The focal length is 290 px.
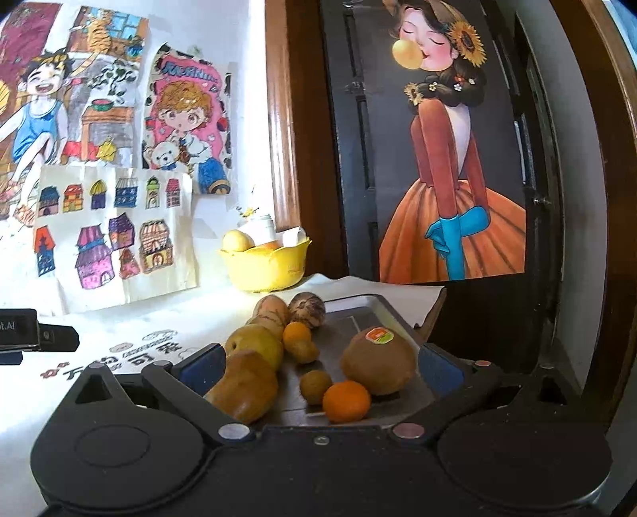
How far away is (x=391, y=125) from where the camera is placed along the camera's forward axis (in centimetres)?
86.1

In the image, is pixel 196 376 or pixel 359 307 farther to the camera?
pixel 359 307

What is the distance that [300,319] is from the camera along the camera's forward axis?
1.236 ft

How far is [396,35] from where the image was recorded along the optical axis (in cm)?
79.8

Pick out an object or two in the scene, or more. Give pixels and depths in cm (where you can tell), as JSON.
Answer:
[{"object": "brown pear", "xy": [244, 388], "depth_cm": 19.0}, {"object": "sticker", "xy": [380, 336], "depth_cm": 22.4}, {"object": "orange dress", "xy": [450, 199], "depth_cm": 90.5}, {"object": "grey metal tray", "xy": [370, 314], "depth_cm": 41.0}, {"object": "yellow pear", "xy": [254, 344]}, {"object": "bowl", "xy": [266, 267], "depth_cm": 59.0}]

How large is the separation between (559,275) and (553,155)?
24.14 inches

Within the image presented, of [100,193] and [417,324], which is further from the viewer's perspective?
[100,193]

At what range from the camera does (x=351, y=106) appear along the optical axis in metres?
0.85

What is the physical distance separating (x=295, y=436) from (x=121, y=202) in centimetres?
57.3

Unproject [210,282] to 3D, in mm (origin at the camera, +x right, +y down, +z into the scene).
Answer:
(-262, 18, 667)

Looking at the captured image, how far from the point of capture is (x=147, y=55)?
43.5 centimetres

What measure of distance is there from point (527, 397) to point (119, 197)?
0.61m

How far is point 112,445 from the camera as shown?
4.2cm

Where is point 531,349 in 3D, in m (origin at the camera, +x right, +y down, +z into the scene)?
(0.902, 0.325, 1.023)

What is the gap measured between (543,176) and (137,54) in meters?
1.37

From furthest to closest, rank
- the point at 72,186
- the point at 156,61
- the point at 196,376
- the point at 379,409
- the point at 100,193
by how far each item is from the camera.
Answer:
1. the point at 156,61
2. the point at 100,193
3. the point at 72,186
4. the point at 379,409
5. the point at 196,376

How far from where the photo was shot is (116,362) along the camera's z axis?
306mm

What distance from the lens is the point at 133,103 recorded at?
44.4cm
